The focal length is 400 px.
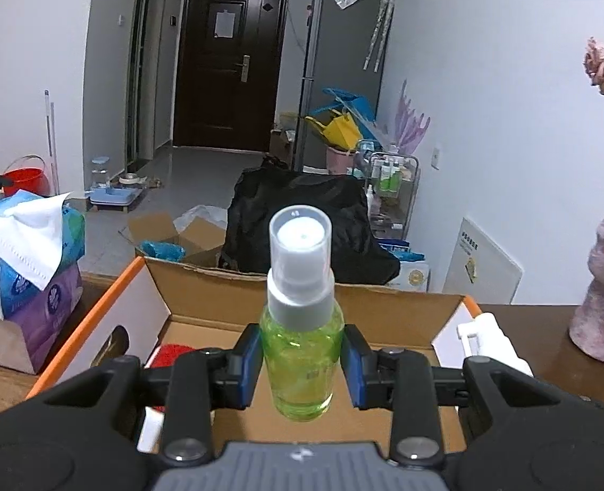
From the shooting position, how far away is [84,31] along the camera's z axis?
6.434 feet

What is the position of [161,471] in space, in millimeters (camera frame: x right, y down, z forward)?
(-23, 37, 55)

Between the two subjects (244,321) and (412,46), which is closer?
(244,321)

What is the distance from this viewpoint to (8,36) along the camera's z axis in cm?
185.6

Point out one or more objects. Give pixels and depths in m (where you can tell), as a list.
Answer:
- red-topped brush (166, 352)
- open orange cardboard box (102, 306): 0.284 m
- green spray bottle (302, 354): 0.127 m

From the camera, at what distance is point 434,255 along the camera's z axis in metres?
1.628

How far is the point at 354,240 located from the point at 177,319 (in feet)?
3.452

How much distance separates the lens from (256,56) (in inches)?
161.45

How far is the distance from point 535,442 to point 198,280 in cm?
35.1

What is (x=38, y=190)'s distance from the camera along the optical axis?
225.1 centimetres

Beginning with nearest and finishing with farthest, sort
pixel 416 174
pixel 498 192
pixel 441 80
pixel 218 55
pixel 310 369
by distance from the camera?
pixel 310 369 → pixel 498 192 → pixel 441 80 → pixel 416 174 → pixel 218 55

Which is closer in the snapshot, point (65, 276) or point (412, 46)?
point (65, 276)

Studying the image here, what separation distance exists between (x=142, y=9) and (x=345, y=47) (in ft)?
6.330

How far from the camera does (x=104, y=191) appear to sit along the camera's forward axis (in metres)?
2.461

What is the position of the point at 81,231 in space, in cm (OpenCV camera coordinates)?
(-21.7, -1.3, 35.0)

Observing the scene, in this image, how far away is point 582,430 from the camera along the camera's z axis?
0.180 ft

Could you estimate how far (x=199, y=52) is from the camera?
4027 mm

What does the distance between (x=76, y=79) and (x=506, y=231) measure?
250.0 cm
